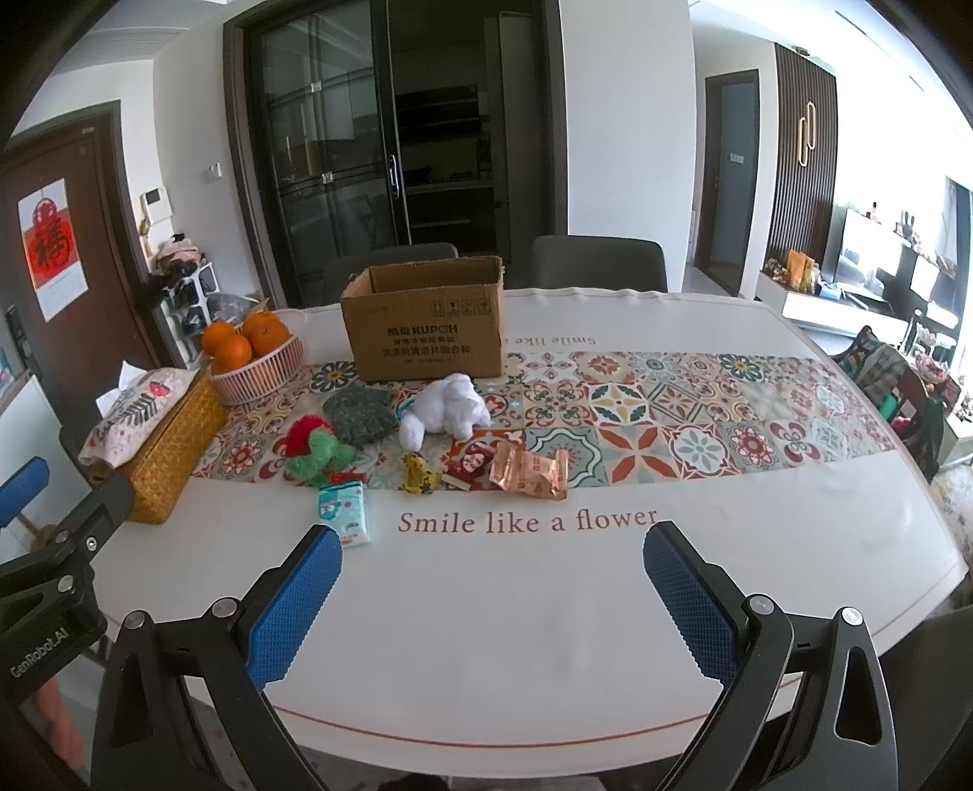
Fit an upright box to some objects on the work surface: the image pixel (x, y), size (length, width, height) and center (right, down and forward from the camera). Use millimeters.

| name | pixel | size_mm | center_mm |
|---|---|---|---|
| brown snack packet | [514, 469] | [83, 59, 33] | [49, 83, 405] |
| yellow toy | [419, 479] | [42, 42, 27] | [-74, 92, 413] |

